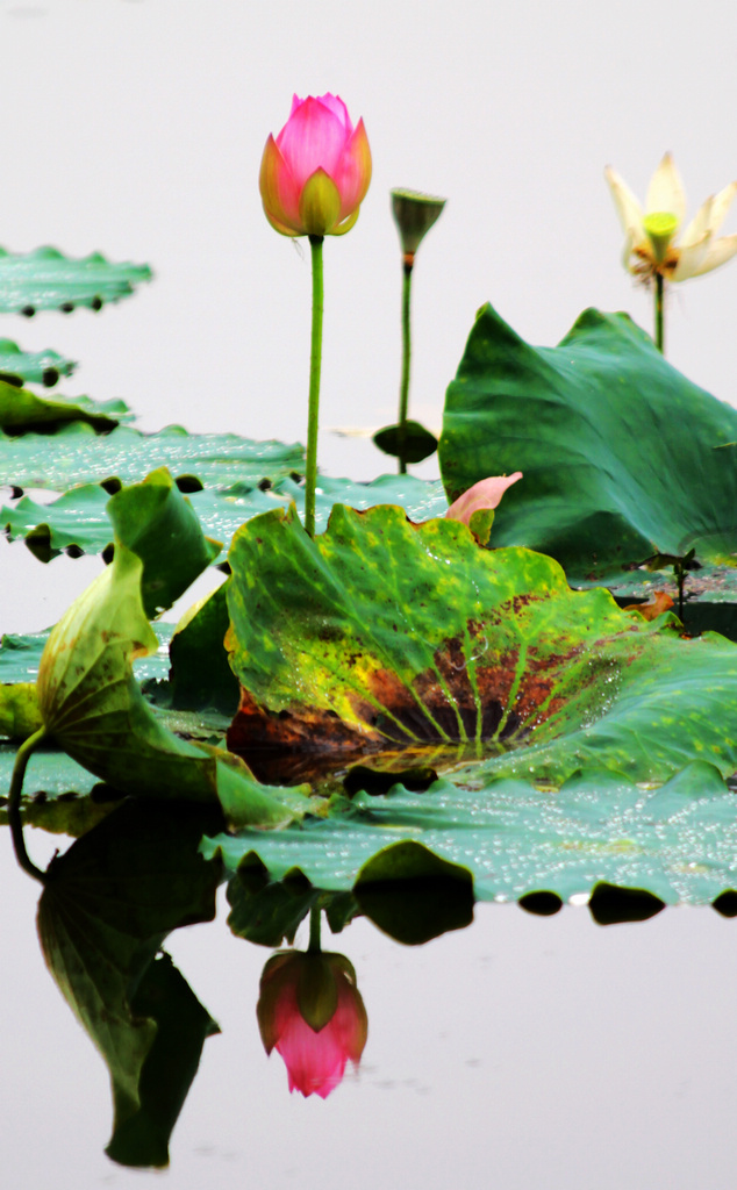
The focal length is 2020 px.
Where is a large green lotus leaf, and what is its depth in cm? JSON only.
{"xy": [420, 640], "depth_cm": 144.4}
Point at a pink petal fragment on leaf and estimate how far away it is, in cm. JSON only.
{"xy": [481, 496], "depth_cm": 159.5}
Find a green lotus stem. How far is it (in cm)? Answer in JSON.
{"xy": [314, 379], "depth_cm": 161.0}
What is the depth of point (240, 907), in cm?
122.8
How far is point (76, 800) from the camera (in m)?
1.35
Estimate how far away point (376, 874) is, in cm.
119.8
